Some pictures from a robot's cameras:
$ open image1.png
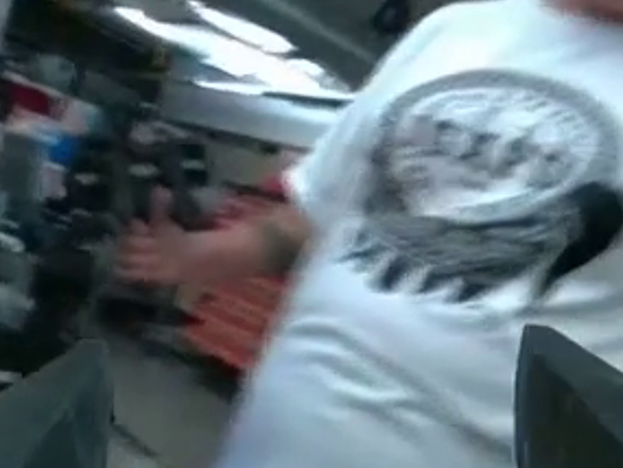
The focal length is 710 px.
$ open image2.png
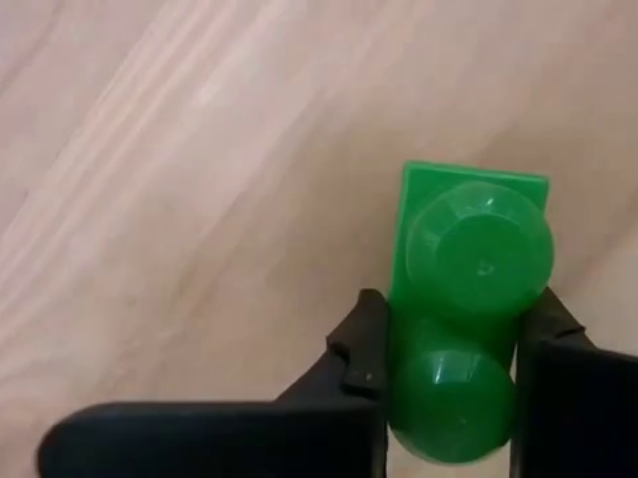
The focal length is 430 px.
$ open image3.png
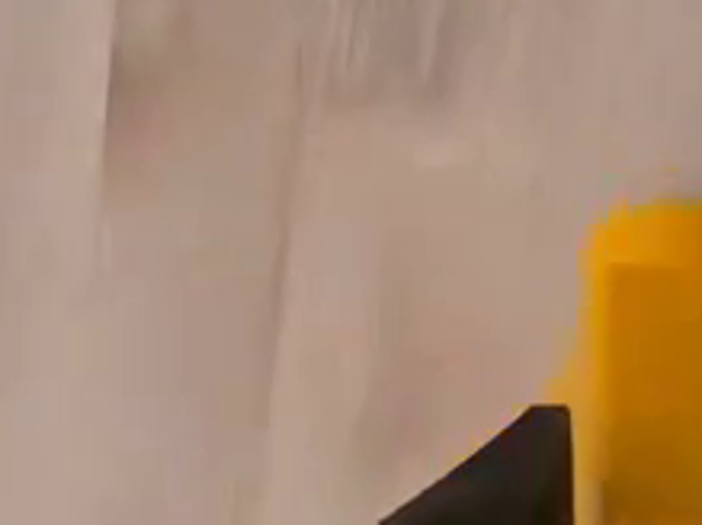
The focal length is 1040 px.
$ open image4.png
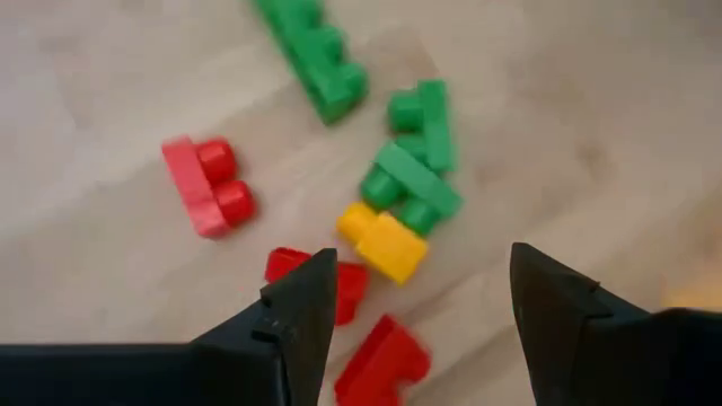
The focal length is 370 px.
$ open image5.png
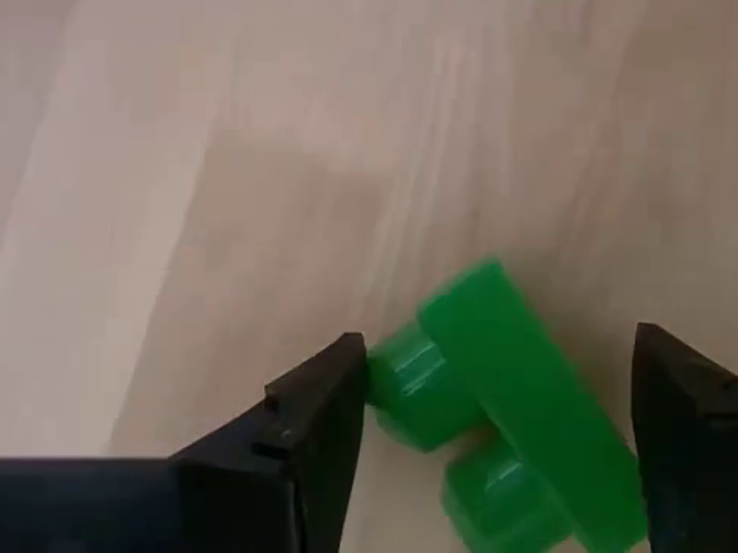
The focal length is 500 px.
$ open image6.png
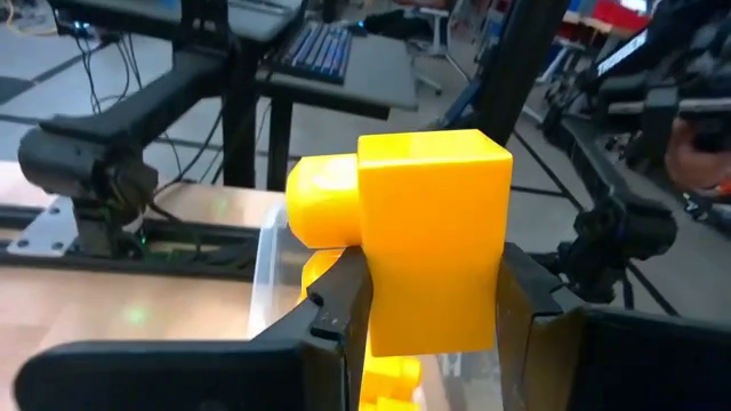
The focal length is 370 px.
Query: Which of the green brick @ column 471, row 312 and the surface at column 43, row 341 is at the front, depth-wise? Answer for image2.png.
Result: The green brick @ column 471, row 312
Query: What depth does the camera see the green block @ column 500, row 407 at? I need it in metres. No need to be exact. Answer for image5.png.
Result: 0.09 m
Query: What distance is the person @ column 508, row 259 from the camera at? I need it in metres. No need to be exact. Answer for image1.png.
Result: 0.47 m
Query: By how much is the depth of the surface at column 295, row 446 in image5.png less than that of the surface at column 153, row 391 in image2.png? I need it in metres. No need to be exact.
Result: 0.08 m
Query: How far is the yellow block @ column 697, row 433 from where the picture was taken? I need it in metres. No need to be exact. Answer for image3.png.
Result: 0.11 m
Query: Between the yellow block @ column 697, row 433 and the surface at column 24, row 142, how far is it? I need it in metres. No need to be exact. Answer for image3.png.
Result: 0.16 m
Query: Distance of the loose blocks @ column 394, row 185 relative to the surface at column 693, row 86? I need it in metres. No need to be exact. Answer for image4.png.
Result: 0.29 m
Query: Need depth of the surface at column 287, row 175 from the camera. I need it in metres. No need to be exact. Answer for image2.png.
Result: 0.12 m
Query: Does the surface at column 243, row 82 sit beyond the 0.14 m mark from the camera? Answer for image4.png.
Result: Yes
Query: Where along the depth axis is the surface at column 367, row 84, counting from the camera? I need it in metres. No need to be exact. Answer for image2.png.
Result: 0.12 m
